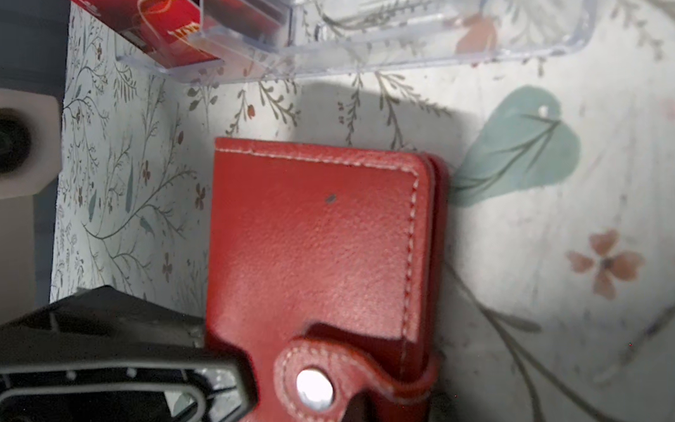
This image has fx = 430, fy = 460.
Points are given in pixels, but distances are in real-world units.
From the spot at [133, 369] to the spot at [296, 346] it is six centimetres.
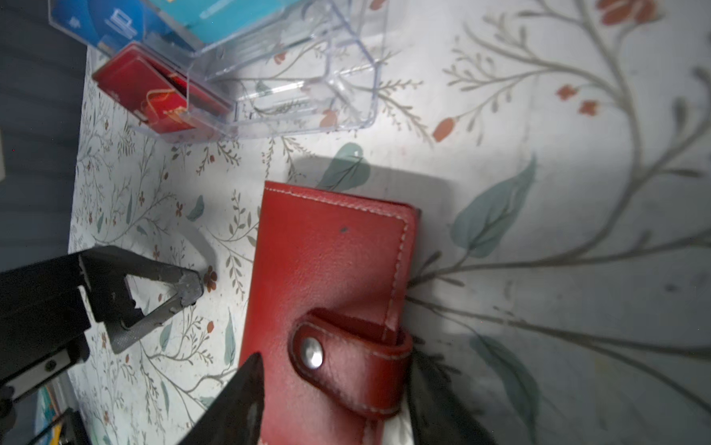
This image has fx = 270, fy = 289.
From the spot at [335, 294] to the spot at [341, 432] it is four centimetres.
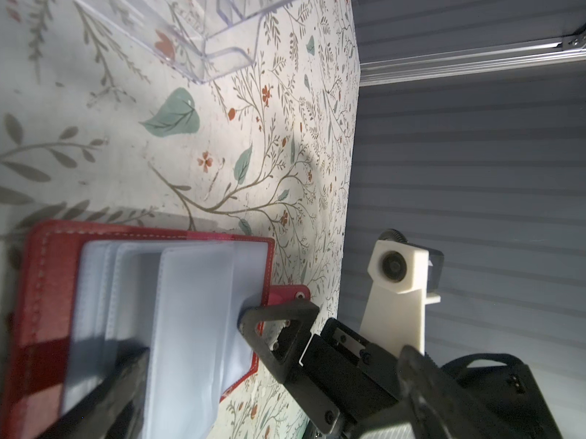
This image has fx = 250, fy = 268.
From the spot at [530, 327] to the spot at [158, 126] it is seventy-six centimetres.
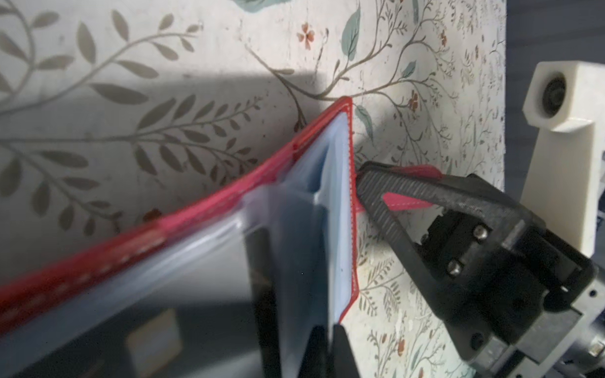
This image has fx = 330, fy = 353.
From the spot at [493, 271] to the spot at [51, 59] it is eighteen centimetres.
